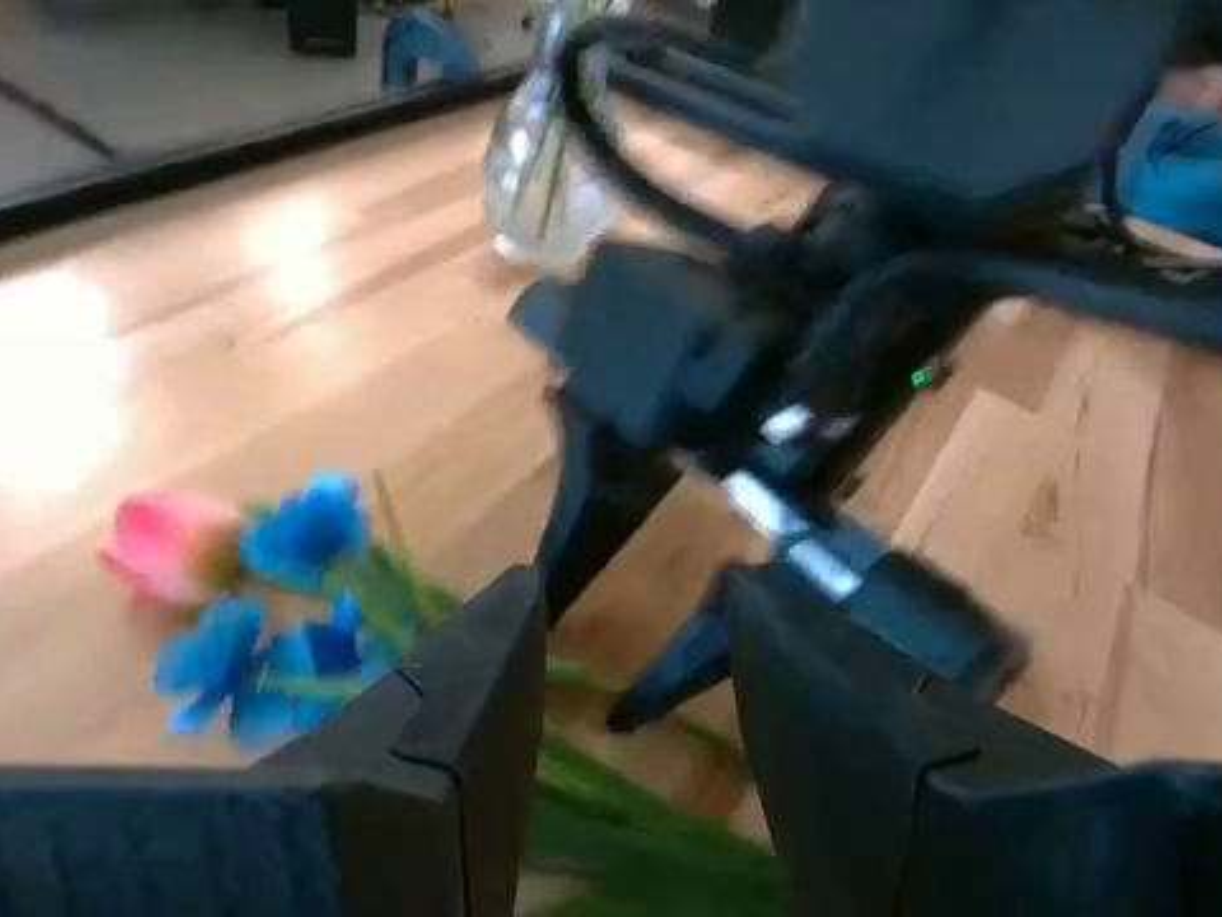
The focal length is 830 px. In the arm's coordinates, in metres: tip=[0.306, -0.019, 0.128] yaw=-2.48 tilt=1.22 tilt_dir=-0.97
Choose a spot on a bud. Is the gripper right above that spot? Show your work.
Bud: pixel (169, 541)
Going straight down, the gripper lands: below the picture
Error right in the picture ≈ -0.114 m
Error up in the picture ≈ 0.101 m
Picture right, in the arm's axes = (cos(yaw), sin(yaw)) = (cos(-2.48), sin(-2.48)) = (-0.789, -0.614)
Picture up, in the arm's axes = (-sin(yaw), cos(yaw)) = (0.614, -0.789)
Move = error right × picture right + error up × picture up = -0.114 × (-0.789, -0.614) + 0.101 × (0.614, -0.789) = (0.152, -0.010) m
New position = tip + move = (0.306, -0.019) + (0.152, -0.010) = (0.458, -0.029) m
Length of the move = √(0.152² + (-0.010)²) = 0.152 m
Lined up (within 0.02 m)? 0.152 ≥ 0.02, so no
